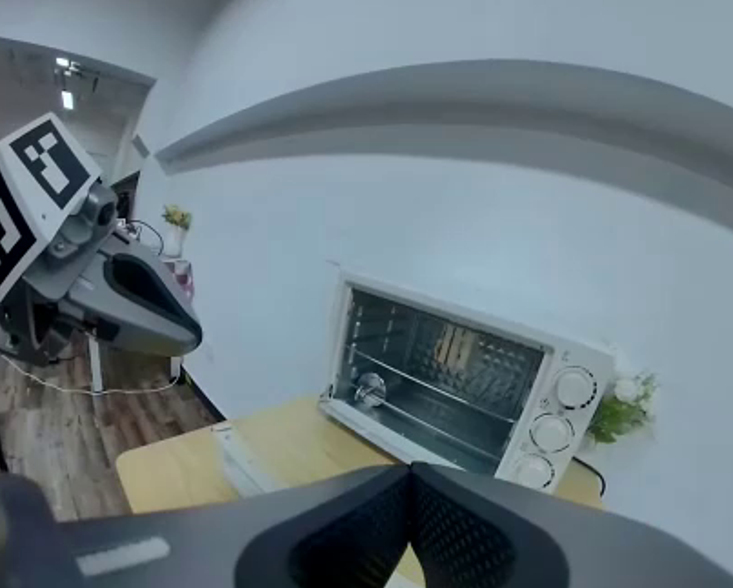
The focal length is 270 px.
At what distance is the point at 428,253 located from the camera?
26.62 inches

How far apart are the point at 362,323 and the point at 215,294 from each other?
3.875 ft

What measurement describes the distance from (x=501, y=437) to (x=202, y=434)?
0.519 m

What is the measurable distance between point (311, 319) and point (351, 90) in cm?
70.9

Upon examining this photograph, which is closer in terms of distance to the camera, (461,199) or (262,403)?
(461,199)

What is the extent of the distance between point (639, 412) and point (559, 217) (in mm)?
423

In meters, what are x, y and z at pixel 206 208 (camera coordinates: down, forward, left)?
(-0.504, 1.520, 0.926)

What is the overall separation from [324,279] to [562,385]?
0.749 meters

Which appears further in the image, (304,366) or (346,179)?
(304,366)

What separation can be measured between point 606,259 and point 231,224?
1447 mm

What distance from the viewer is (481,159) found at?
1.976 feet

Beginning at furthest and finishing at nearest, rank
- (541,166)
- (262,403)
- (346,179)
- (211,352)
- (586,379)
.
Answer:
(211,352)
(262,403)
(346,179)
(541,166)
(586,379)

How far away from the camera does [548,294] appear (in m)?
0.499

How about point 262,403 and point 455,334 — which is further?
point 262,403

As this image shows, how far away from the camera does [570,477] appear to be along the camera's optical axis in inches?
14.84

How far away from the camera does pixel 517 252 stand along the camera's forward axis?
54.4cm

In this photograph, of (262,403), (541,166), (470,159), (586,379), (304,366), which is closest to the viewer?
(586,379)

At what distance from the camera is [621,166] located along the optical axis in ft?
1.349

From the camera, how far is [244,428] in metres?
0.410

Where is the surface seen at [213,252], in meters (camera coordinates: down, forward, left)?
(-0.234, 1.423, 0.812)

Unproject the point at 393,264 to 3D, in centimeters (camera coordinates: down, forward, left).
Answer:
(-7.9, 73.7, -7.2)

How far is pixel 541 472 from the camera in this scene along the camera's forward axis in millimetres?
256

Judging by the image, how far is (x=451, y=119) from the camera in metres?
0.651
